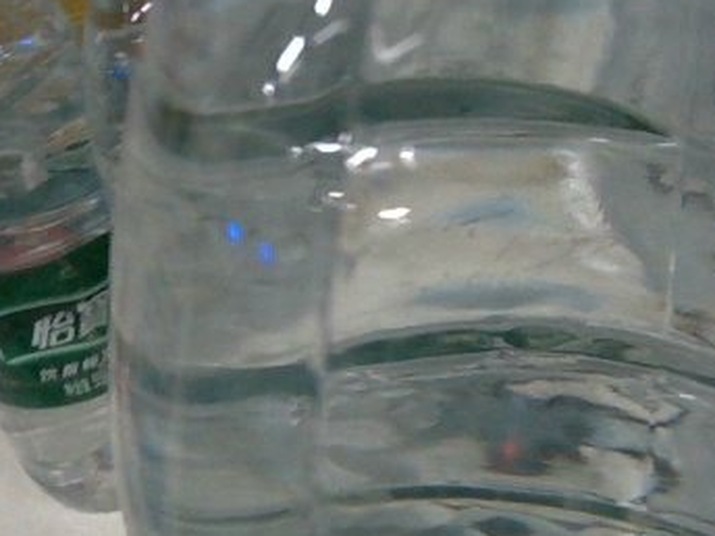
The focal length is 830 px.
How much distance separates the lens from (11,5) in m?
0.213

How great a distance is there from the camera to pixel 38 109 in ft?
0.720

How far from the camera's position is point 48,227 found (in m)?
0.233

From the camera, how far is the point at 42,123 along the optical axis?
22.1 centimetres

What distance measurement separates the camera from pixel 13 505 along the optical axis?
1.031 ft

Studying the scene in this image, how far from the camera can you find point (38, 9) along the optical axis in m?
0.217

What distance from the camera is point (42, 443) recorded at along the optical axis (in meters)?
0.277

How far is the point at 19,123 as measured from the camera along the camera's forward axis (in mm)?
219

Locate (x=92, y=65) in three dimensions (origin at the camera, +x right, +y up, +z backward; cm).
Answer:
(-6.4, 4.9, -21.0)

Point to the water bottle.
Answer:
[549, 356]

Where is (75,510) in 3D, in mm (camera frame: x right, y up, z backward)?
(-105, -91, -309)
